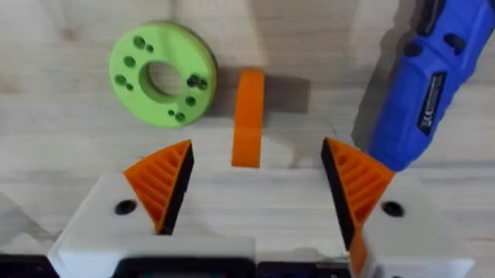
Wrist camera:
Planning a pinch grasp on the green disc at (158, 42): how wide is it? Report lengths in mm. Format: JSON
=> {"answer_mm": 87}
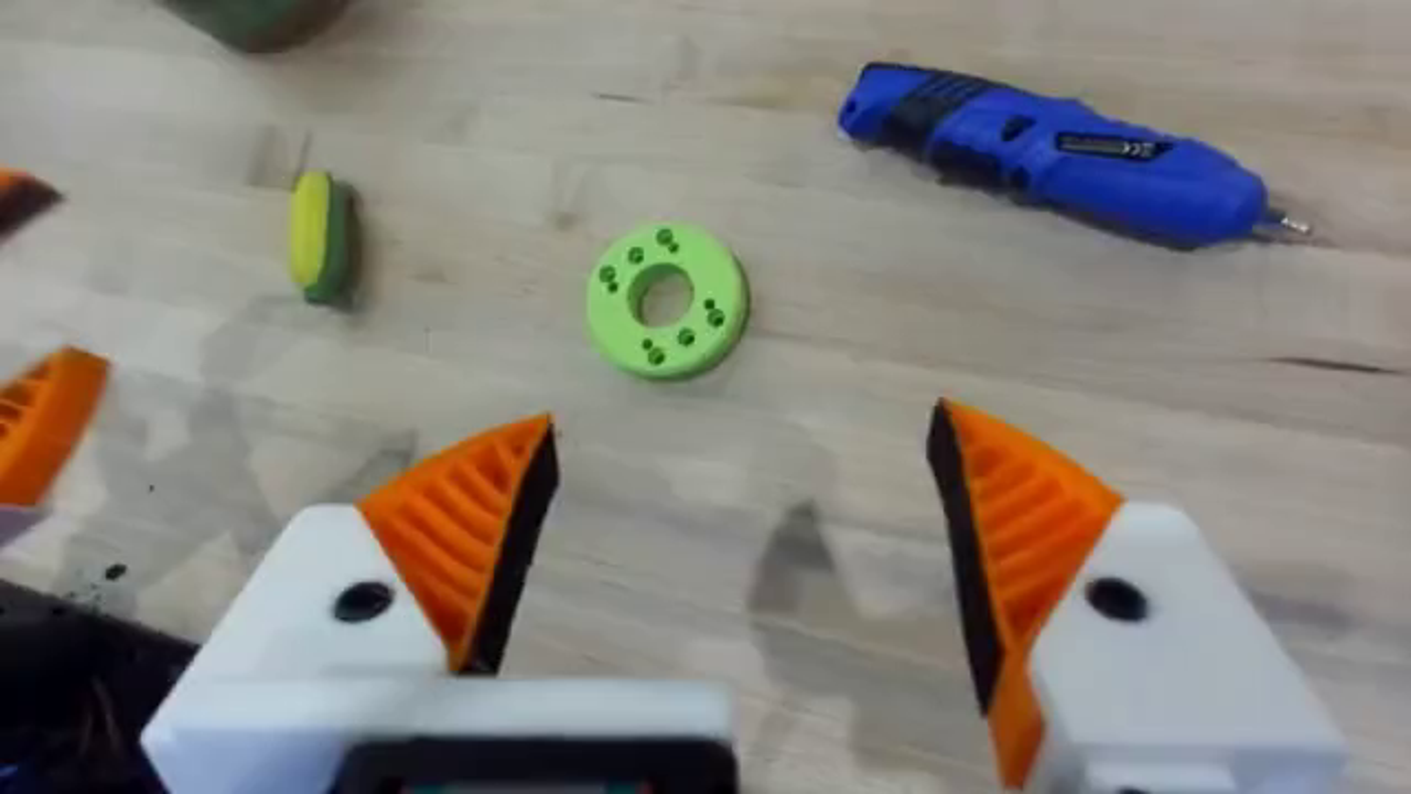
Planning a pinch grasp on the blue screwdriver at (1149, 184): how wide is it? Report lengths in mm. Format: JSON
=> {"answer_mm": 48}
